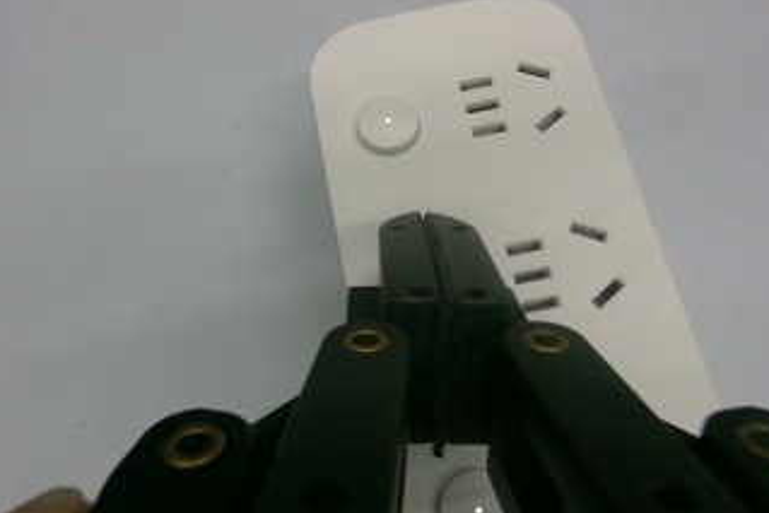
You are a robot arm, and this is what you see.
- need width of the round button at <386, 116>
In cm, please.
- I'd say 1.4 centimetres.
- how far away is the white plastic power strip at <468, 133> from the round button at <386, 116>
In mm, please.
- They're about 19 millimetres apart.
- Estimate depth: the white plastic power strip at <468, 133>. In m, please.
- It's 0.121 metres away.
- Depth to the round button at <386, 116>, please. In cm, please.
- The depth is 12.1 centimetres.
